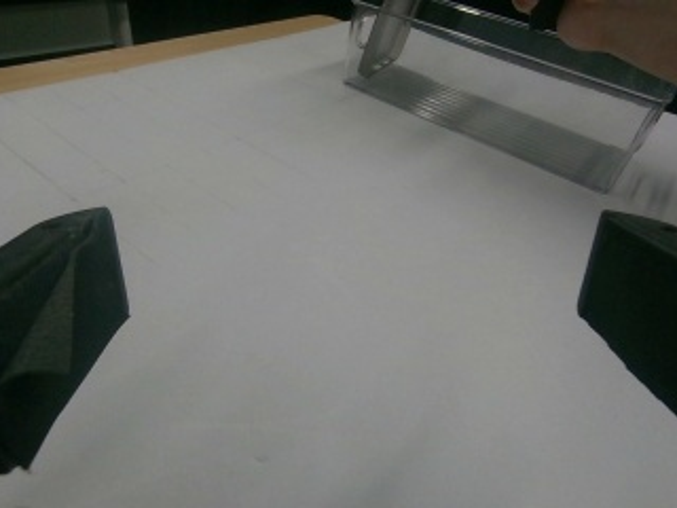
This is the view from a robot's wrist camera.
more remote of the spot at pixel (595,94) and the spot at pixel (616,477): The spot at pixel (595,94).
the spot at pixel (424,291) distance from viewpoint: 24 centimetres.
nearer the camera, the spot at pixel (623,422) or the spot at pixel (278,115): The spot at pixel (623,422).
